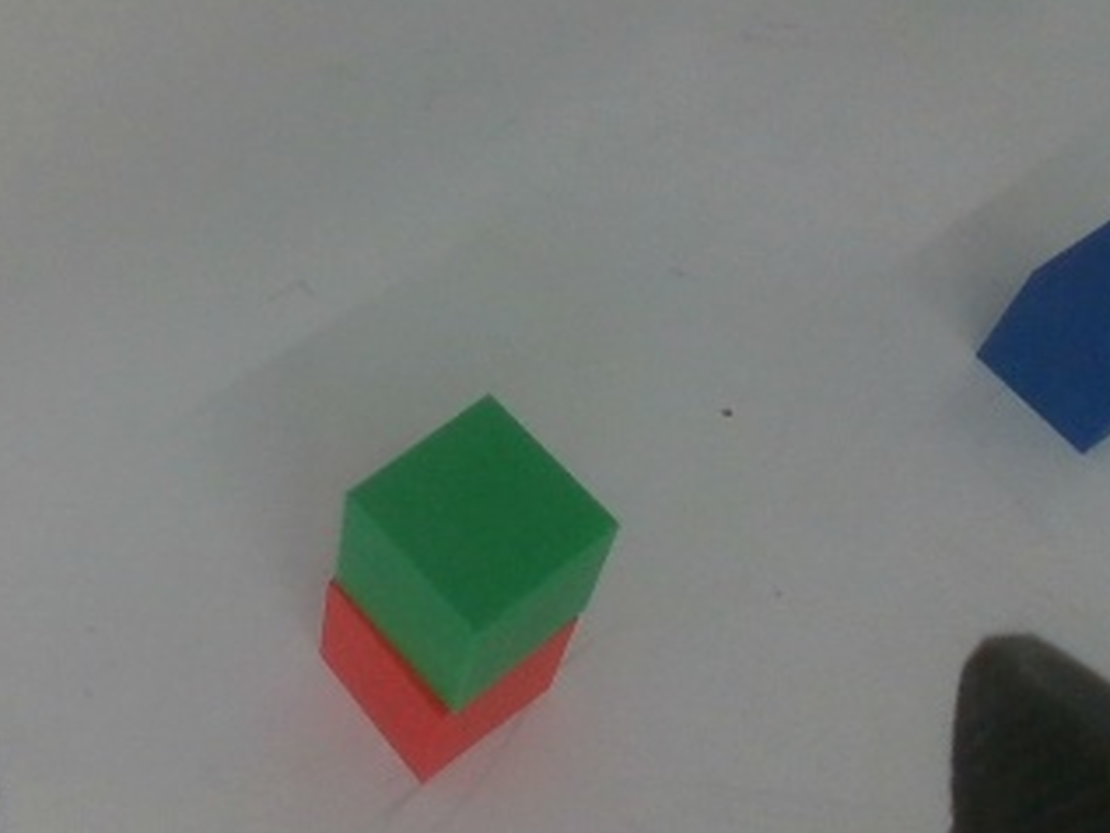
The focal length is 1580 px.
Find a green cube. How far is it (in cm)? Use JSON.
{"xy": [474, 544], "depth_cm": 39.1}
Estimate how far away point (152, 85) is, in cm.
64.2
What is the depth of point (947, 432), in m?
0.555
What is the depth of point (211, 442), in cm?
54.5
